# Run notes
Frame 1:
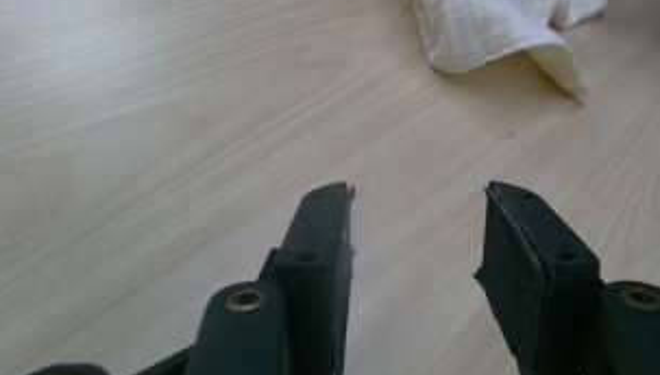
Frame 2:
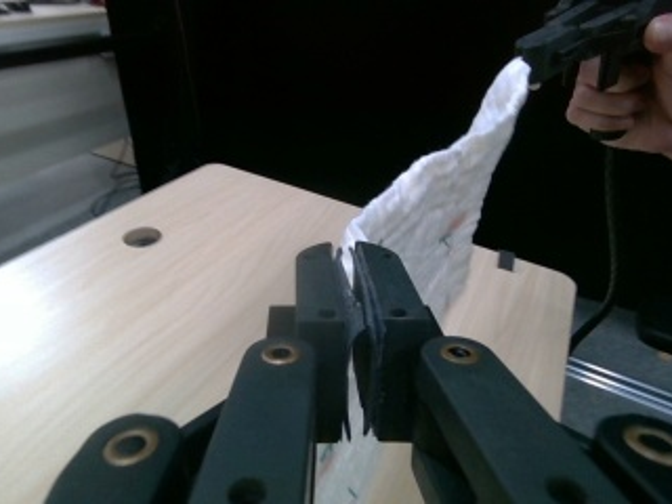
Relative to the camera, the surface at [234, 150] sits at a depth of one thousand two hundred sixty-eight millimetres.
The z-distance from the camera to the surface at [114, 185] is one thousand nine hundred millimetres.
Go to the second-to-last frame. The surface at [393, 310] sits one hundred sixty-five millimetres from the camera.
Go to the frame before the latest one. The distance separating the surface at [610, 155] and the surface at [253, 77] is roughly one hundred eighty-nine millimetres.
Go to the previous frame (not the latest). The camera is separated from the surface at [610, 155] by two hundred thirty-nine millimetres.
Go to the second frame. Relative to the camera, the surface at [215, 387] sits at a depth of three hundred ninety-nine millimetres.
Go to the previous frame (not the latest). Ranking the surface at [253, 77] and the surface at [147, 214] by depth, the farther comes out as the surface at [253, 77].
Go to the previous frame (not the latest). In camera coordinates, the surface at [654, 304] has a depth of sixty-three millimetres.
